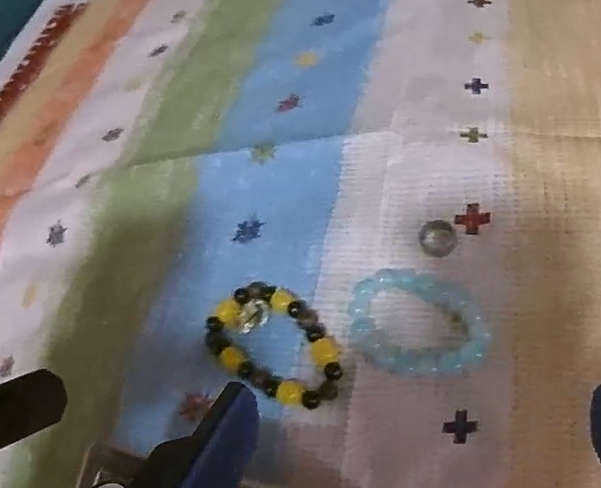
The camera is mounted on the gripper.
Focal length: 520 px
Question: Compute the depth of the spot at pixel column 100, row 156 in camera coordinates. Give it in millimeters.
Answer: 452 millimeters

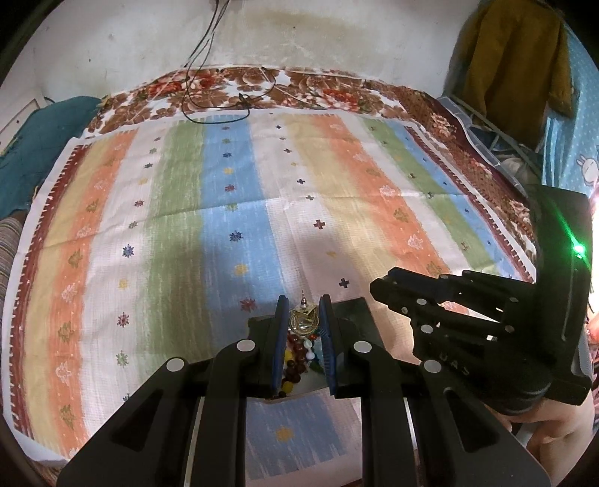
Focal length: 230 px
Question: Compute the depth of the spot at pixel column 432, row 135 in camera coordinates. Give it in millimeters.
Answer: 822 millimeters

